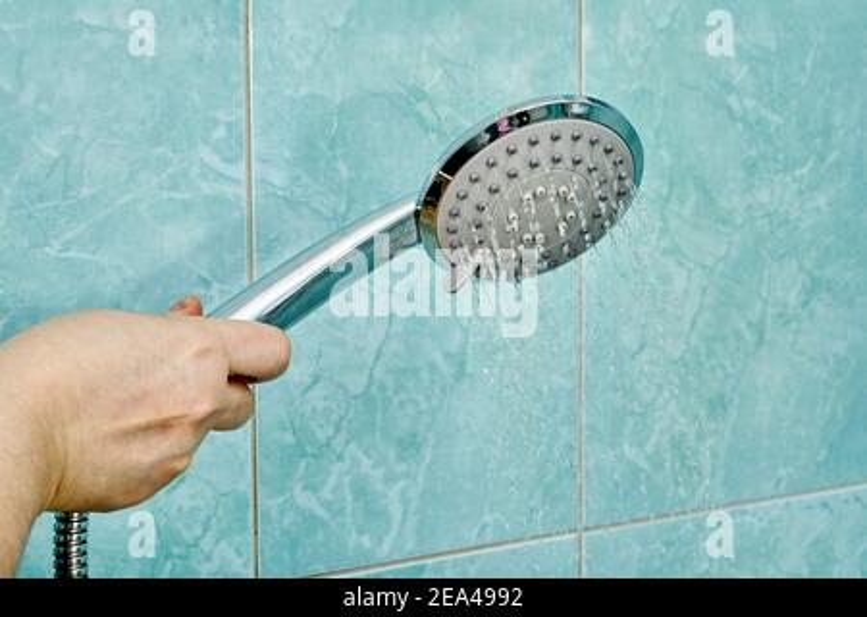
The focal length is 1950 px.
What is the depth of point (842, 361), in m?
1.277
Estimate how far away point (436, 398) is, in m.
1.092
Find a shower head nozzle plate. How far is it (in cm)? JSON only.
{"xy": [532, 187], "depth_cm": 88.1}
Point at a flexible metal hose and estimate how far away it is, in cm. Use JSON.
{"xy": [70, 546], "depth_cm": 84.7}
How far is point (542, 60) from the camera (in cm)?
111.0
